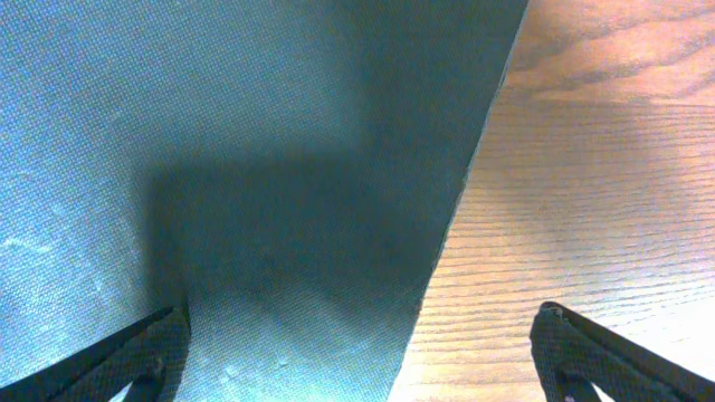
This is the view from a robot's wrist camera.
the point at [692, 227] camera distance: 0.223 meters
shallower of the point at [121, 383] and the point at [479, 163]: the point at [121, 383]
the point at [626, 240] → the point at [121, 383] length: 0.255 meters
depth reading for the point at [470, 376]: 0.205 meters
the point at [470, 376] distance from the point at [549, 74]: 0.176 meters
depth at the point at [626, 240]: 0.216 meters
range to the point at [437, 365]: 0.201 meters
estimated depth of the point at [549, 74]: 0.202 meters
